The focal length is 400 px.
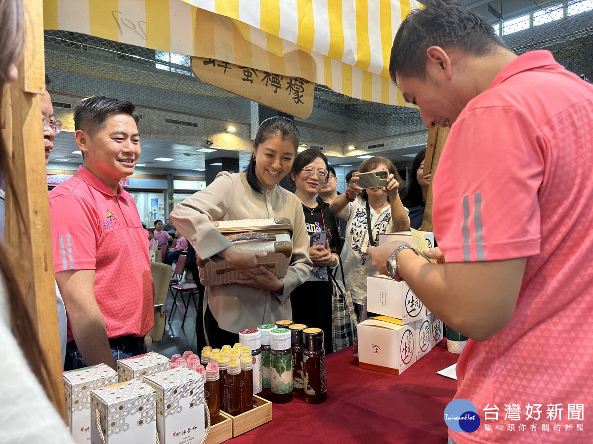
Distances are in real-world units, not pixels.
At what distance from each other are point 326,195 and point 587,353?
2.76 m

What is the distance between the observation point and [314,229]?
264 centimetres

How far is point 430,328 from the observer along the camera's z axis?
1.80 metres

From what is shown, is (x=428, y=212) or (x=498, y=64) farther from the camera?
(x=428, y=212)

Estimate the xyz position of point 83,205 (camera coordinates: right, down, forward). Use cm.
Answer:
(-70, -5, 130)

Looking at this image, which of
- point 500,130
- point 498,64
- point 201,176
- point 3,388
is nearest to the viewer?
point 3,388

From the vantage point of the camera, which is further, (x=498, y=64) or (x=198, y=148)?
(x=198, y=148)

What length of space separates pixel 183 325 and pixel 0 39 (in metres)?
5.28

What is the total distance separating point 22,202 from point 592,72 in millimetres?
8416

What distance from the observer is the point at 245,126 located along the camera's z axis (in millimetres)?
11617

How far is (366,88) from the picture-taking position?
6.67ft

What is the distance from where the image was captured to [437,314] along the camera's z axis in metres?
0.70

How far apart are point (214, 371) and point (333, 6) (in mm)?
1362

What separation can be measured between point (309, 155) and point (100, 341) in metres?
1.92

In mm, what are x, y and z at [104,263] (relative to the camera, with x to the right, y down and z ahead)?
(-658, 141, 1354)

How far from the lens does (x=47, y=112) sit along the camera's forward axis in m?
1.25

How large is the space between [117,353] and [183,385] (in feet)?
2.01

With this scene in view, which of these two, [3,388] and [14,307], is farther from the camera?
[14,307]

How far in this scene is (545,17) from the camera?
6750mm

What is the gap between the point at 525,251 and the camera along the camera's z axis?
60cm

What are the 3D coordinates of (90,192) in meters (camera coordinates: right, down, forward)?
(-0.72, -0.10, 1.38)

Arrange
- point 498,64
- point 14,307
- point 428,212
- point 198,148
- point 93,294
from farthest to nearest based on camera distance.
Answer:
point 198,148 → point 428,212 → point 93,294 → point 498,64 → point 14,307

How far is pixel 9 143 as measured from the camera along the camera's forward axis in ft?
1.69
